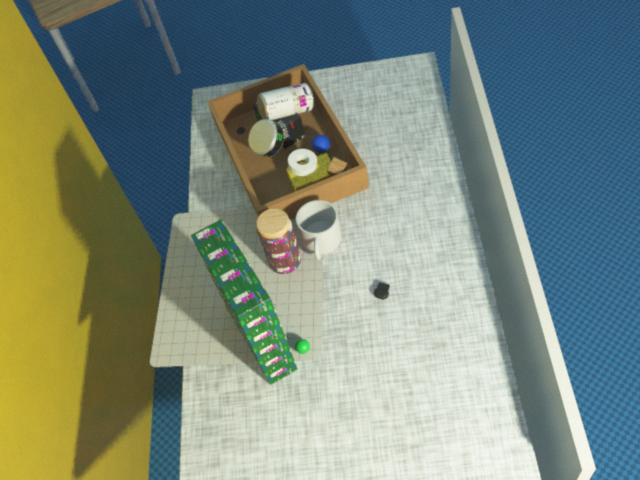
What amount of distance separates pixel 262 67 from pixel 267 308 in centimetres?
204.2

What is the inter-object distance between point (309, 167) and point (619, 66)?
173.4 centimetres

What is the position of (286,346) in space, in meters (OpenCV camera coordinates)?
(-0.062, 0.197, 1.337)

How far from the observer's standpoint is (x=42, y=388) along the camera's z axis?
1555mm

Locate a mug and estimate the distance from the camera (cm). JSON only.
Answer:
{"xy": [317, 222], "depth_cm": 161.8}

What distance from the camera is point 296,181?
5.395ft

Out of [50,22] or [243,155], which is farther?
[50,22]

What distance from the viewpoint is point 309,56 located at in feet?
10.046

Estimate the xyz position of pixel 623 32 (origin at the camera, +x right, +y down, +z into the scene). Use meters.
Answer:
(1.216, -0.832, 2.896)

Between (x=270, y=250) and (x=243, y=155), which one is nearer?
(x=270, y=250)

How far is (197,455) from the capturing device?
1358 mm

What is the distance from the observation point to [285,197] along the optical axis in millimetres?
1579

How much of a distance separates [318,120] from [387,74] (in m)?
0.228

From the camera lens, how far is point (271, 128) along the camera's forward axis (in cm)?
166.4

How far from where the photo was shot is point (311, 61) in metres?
3.043

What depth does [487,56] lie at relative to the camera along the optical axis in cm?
292.2

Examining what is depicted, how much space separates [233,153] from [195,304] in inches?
14.46

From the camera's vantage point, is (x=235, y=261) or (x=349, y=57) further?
(x=349, y=57)
